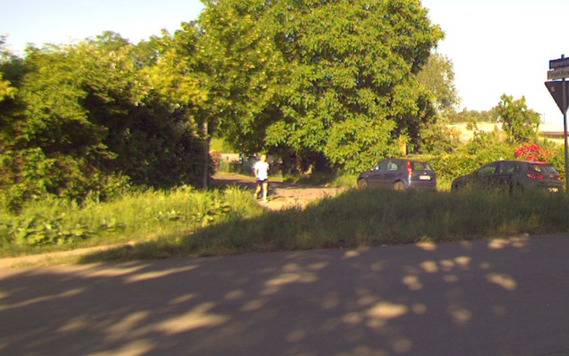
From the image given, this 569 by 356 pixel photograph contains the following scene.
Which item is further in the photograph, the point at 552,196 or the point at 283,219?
the point at 552,196

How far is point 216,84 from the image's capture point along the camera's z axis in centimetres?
2422

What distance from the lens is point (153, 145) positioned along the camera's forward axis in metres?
18.2

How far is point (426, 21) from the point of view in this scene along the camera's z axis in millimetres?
36739

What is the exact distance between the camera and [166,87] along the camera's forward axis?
62.1 feet

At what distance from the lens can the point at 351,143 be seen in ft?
113

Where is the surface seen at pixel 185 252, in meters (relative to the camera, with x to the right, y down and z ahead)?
(-1.14, 0.86, 9.14)

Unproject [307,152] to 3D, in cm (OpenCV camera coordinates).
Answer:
(144, -142, 4196)

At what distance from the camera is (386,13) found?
37.8 m

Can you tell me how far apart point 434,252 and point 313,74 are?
3247 centimetres

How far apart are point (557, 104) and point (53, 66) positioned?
9949 millimetres

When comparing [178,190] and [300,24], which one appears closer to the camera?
[178,190]

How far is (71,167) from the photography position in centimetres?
1544

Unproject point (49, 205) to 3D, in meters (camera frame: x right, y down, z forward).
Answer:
(-3.66, 0.40, 12.63)

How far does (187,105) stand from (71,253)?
1100cm

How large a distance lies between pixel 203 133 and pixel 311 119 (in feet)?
52.1

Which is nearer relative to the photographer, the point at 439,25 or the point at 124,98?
the point at 124,98

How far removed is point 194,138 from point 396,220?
473 inches

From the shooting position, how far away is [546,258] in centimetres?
812

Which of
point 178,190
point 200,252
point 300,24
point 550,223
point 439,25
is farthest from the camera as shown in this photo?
point 439,25

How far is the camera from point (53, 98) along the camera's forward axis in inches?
560

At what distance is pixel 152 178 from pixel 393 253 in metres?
8.29

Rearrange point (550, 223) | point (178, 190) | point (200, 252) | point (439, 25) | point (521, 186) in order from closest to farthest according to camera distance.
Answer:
point (200, 252), point (550, 223), point (521, 186), point (178, 190), point (439, 25)
